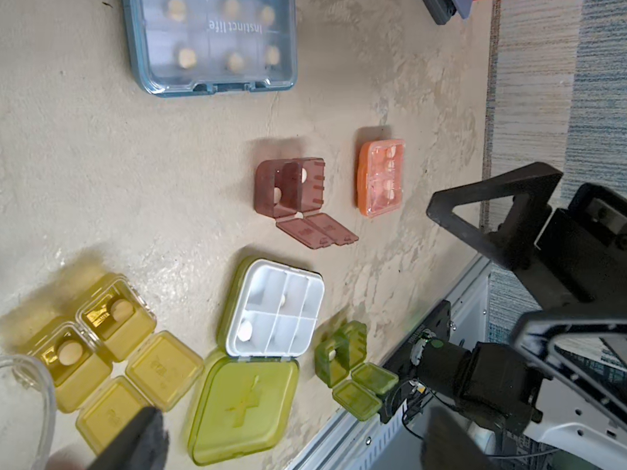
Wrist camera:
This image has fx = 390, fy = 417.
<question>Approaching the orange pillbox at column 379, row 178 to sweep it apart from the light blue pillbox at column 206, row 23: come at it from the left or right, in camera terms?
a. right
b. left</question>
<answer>b. left</answer>
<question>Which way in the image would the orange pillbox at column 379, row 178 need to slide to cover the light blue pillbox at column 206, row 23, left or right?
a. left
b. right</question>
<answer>a. left</answer>
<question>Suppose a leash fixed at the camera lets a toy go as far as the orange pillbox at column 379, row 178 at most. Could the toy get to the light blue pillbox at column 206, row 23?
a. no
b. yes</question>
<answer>b. yes</answer>
